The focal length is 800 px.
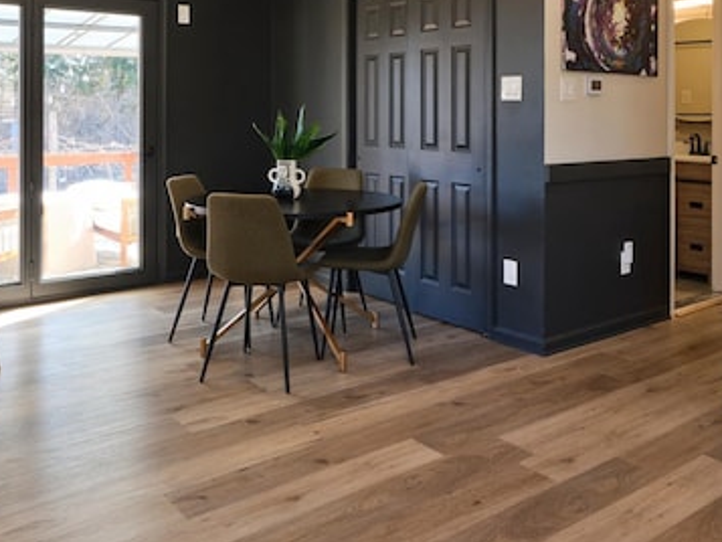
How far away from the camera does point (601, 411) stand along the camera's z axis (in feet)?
10.5

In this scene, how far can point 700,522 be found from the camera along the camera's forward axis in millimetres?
2325

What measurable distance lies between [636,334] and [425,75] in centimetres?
185

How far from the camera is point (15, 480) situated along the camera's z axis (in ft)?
8.46

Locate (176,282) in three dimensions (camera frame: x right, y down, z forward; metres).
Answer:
(-1.29, 0.07, 5.63)

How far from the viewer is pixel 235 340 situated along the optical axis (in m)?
4.15

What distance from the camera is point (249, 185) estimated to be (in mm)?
5819

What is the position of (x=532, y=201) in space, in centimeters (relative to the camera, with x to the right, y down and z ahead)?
(86, -35, 400)

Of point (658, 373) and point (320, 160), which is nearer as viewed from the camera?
point (658, 373)

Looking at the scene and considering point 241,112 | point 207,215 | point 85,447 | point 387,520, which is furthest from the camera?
point 241,112

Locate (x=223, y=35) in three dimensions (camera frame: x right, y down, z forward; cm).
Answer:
(-98, -168, 562)

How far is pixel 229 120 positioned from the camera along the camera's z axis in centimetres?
572

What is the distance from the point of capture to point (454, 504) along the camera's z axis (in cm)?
243

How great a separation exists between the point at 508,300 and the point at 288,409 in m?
1.51

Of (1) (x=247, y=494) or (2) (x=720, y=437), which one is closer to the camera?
(1) (x=247, y=494)

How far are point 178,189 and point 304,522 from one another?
2316mm

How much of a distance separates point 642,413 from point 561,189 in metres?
1.28

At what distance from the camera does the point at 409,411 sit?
3195 mm

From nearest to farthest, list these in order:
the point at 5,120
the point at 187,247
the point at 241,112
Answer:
the point at 187,247, the point at 5,120, the point at 241,112

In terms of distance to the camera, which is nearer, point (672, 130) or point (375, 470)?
point (375, 470)

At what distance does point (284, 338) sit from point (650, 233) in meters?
2.34

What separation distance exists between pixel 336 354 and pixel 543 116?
5.01 feet

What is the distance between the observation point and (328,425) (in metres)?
3.04
